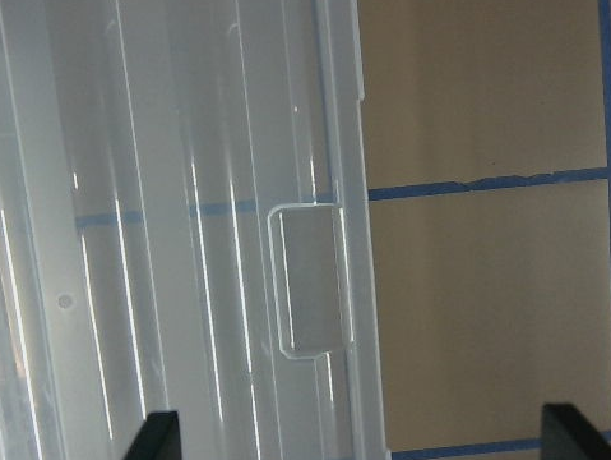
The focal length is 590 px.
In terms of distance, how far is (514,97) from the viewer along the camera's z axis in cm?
48.4

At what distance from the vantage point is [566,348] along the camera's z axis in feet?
1.71

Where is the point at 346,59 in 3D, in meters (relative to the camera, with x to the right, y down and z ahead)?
(0.020, -0.084, 0.290)

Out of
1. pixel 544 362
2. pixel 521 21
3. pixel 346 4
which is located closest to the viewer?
pixel 346 4

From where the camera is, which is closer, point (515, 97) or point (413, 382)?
point (515, 97)

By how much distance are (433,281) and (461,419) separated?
0.13m

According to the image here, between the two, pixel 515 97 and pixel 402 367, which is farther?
pixel 402 367

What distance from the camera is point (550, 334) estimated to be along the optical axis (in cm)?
52.0

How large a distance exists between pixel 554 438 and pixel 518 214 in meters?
0.39

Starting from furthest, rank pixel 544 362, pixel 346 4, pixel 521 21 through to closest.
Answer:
pixel 544 362
pixel 521 21
pixel 346 4

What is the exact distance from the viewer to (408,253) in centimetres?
50.7

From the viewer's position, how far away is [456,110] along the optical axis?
0.49m

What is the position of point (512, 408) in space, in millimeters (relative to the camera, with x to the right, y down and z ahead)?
(184, 158, 532)

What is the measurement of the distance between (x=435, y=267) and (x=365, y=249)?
0.22 metres

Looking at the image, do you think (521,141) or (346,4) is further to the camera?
(521,141)

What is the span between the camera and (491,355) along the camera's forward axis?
1.716ft

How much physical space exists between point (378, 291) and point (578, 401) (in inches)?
8.16

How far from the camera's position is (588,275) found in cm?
51.1

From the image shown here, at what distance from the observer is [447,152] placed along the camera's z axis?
49.2cm

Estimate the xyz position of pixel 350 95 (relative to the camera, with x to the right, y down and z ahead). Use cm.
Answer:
(2.2, -6.7, 29.1)

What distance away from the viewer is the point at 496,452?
21.25 inches

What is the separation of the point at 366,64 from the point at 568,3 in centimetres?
17.1

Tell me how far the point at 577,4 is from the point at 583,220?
17.8 centimetres
